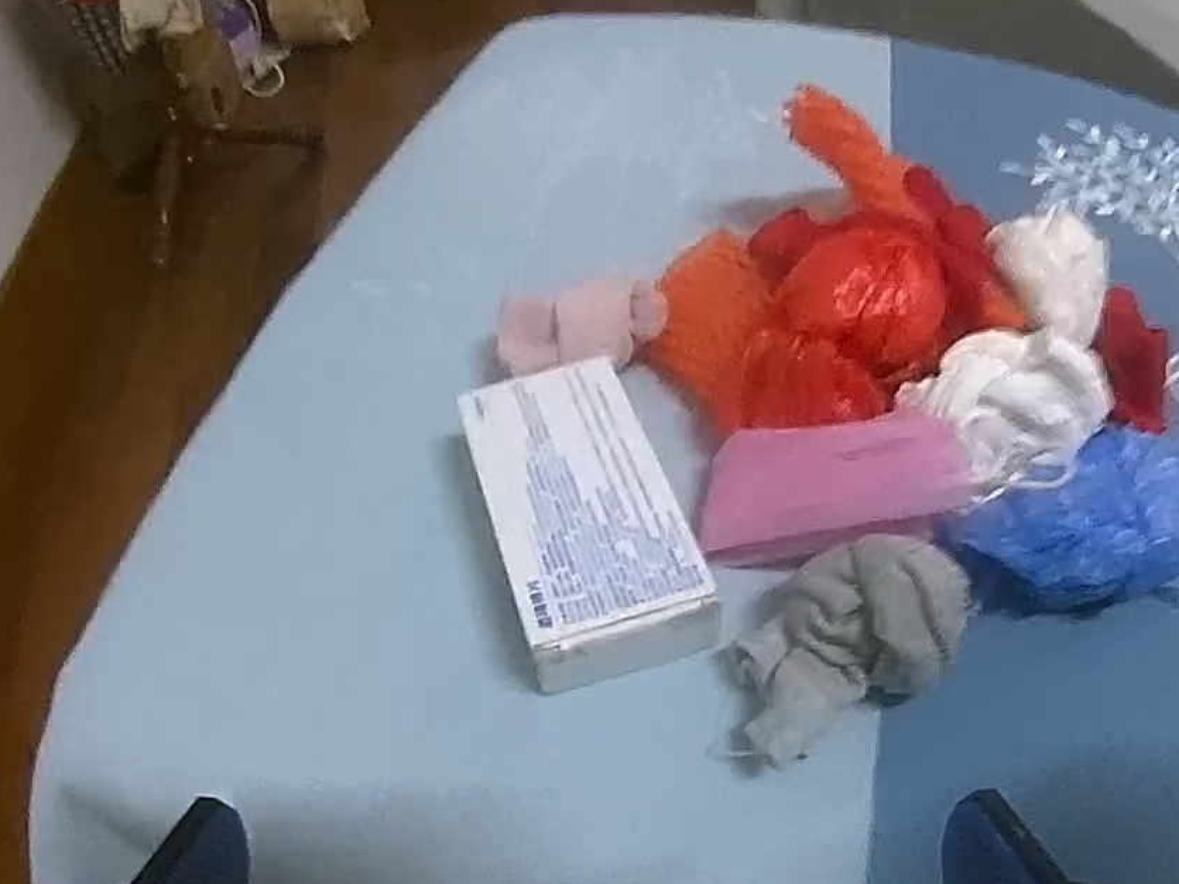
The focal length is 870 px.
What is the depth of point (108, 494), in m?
1.027
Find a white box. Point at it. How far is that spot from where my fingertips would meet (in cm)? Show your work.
Where the fingertips would meet: at (593, 777), depth ≈ 13.1 cm
White box: at (597, 550), depth ≈ 25.2 cm
Ahead = object depth − fingertip depth = 25.2 − 13.1 = 12.1 cm
Right of the fingertips ≈ 0.1 cm
Down from the fingertips ≈ -3.5 cm
Straight-line distance = √(ahead² + right² + down²) = √(12.1² + 0.1² + (-3.5)²) = 12.6 cm
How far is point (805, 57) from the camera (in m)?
0.489
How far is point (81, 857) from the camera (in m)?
0.259
